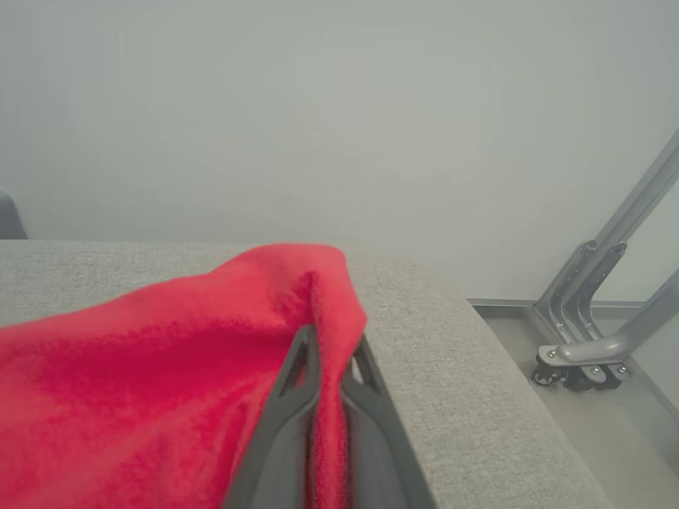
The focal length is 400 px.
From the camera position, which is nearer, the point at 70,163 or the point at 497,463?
the point at 497,463

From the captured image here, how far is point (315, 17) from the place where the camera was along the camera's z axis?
43.2 cm

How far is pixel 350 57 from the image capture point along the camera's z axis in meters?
0.461

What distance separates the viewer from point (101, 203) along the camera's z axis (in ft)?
1.667

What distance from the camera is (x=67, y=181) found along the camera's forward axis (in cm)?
48.4

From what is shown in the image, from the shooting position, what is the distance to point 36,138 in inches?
17.59

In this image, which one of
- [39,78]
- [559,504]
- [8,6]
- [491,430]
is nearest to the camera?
[559,504]

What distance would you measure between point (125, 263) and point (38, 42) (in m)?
0.293

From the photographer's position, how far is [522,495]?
0.594ft

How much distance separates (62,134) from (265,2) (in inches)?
10.57

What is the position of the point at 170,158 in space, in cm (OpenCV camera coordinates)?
(-20.8, -11.7, 49.2)

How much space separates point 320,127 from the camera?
501 mm

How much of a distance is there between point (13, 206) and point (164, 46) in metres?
0.286

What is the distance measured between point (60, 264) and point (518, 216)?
1.944 ft

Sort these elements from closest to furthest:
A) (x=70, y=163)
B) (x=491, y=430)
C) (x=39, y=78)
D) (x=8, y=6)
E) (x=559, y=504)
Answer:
(x=559, y=504)
(x=491, y=430)
(x=8, y=6)
(x=39, y=78)
(x=70, y=163)

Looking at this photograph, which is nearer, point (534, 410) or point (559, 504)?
point (559, 504)

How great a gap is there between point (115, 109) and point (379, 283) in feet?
1.193

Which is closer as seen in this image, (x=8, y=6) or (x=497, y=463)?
(x=497, y=463)

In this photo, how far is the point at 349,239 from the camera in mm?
596

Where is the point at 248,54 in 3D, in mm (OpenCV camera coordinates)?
(-97, -212, 443)

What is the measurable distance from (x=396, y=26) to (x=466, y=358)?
36.5 cm

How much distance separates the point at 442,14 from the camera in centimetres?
44.5

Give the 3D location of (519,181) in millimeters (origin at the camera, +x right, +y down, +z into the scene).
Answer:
(255, -102, 585)
